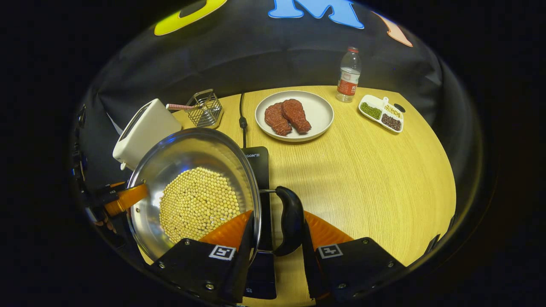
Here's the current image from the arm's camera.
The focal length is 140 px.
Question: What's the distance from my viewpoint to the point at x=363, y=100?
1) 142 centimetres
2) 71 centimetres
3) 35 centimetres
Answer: 3)

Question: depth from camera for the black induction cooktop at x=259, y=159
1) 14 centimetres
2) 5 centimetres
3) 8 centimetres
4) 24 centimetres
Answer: 4)

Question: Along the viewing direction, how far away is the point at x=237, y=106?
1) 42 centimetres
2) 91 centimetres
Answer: 1)

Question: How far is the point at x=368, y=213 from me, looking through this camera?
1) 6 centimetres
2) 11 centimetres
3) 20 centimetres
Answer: 3)

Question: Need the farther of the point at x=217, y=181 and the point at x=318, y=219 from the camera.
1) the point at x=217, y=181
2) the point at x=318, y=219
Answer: 1)

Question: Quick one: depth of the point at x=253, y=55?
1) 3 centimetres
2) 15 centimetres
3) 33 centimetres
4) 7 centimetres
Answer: 3)

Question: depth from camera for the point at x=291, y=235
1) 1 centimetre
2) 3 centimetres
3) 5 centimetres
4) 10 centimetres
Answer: 4)

